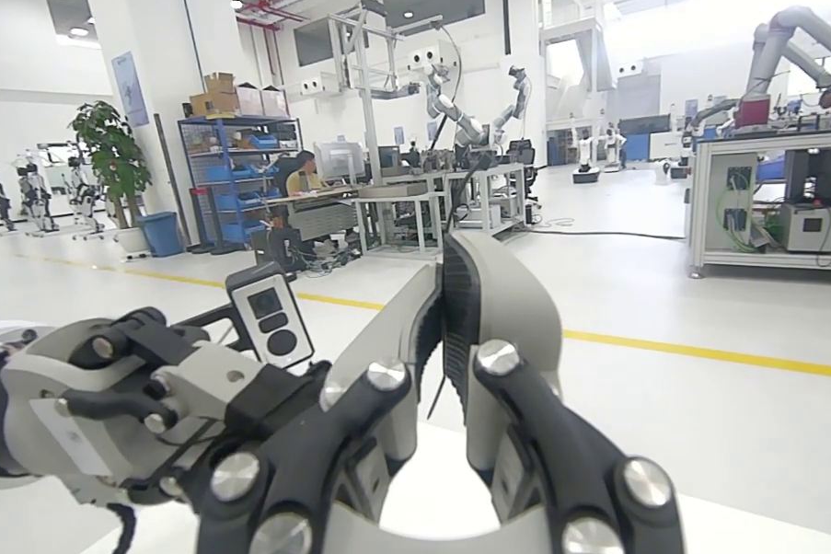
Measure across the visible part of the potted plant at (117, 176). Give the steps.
Real size ≈ 47.4 cm
Endpoints: (100, 183), (145, 165)
Size in pixels = sqrt((145 - 100)^2 + (183 - 165)^2) = 48 px
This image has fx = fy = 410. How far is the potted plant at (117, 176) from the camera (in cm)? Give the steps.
Distance = focal length * real size / size in pixels = 410 * 47.4 / 48 = 404.9 cm
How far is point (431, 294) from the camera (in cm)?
11.3
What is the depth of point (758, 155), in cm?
269.3
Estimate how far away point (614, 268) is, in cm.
318.5
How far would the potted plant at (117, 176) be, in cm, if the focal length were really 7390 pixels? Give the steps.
Distance = focal length * real size / size in pixels = 7390 * 47.4 / 48 = 7297.6 cm
